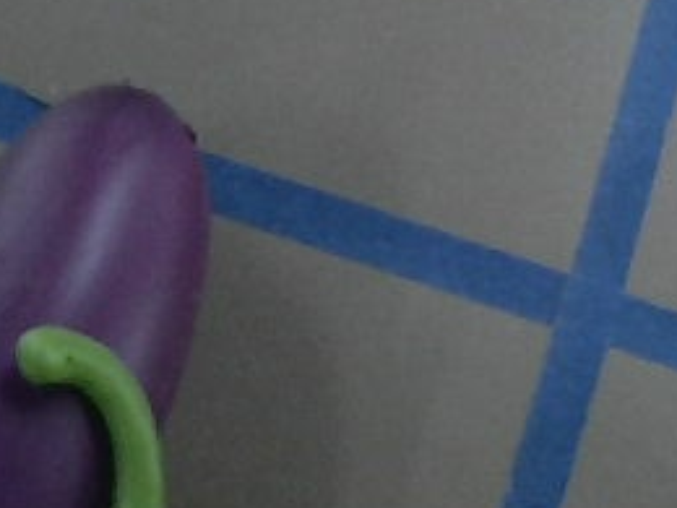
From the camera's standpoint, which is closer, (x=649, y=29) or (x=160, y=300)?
(x=160, y=300)

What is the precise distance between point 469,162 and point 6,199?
78 mm

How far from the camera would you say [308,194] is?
0.21 meters

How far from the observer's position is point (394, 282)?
0.20 meters

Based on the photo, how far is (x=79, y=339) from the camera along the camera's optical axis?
0.534ft

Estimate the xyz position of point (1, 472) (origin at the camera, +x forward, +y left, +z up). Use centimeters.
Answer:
(15.9, 4.3, -2.8)

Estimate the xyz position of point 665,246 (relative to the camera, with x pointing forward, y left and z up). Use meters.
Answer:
(0.207, -0.058, 0.001)

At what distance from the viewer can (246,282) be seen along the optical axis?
204mm

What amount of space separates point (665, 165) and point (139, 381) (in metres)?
0.10

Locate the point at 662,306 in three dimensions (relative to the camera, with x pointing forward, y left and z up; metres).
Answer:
(0.205, -0.057, -0.009)

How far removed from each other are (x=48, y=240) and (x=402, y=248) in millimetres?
62

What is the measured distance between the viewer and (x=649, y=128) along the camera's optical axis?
21.2 cm

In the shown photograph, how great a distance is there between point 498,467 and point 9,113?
101mm

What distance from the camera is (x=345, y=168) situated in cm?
20.9

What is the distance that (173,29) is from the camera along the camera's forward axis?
21.4 centimetres

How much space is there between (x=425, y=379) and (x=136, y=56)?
0.244 ft

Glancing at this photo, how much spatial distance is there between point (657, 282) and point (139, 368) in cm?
9.1

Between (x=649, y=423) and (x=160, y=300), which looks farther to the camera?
(x=649, y=423)

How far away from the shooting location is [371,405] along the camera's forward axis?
200mm

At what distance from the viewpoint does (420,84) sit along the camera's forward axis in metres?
0.21
